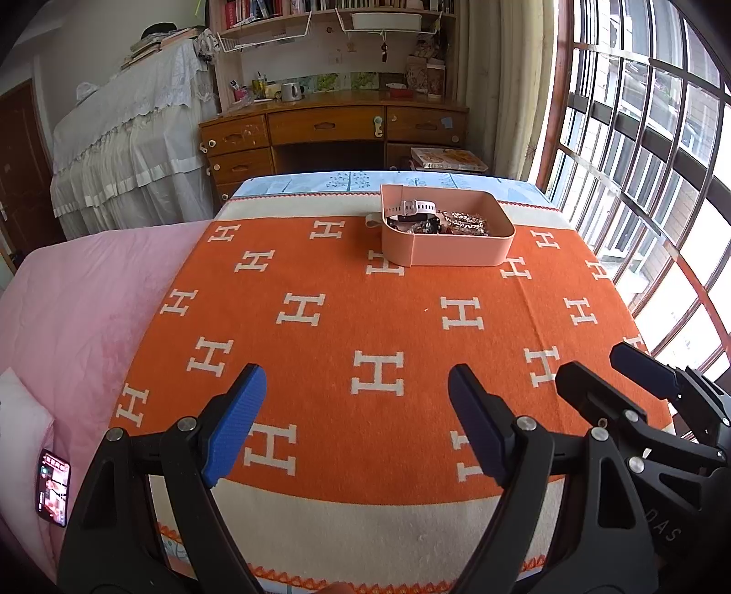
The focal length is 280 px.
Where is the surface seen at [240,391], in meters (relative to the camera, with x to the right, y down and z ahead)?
(-0.043, 0.038, 0.091)

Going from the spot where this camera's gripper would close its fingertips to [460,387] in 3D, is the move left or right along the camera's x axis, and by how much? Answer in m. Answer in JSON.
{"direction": "right", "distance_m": 0.041}

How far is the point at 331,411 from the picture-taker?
22.1 centimetres

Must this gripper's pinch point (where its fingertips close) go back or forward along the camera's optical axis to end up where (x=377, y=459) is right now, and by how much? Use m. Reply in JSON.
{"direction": "forward", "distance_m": 0.059}

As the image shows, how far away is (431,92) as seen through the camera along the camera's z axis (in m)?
1.05

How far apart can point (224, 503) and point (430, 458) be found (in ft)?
0.57

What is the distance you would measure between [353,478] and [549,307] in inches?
11.23

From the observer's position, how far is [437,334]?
271mm

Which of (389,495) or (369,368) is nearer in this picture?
(389,495)

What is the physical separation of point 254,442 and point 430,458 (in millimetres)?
146

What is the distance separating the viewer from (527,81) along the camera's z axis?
18.77 inches

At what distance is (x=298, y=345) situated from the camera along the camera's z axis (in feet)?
0.88

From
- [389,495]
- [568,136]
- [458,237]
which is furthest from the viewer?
[568,136]

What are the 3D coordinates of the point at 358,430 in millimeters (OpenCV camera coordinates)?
(0, 117, 208)

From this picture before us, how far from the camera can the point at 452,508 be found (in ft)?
0.51

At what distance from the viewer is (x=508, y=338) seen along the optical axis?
26.0cm

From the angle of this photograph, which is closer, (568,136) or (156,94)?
(568,136)

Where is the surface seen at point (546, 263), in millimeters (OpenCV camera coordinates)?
(272, -34, 339)

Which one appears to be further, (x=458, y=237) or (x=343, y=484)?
(x=458, y=237)

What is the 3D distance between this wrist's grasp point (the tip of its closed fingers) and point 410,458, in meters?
0.12

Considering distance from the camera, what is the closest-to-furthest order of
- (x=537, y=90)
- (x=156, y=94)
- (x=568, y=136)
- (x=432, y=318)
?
(x=432, y=318), (x=537, y=90), (x=568, y=136), (x=156, y=94)

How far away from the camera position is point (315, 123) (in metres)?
1.01

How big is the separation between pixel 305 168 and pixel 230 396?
1.41m

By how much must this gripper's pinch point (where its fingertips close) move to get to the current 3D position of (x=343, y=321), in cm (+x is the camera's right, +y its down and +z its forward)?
(-1.5, 0.1, 15.7)

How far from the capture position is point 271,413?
0.22 m

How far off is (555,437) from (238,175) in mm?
1400

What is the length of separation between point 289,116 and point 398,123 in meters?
0.45
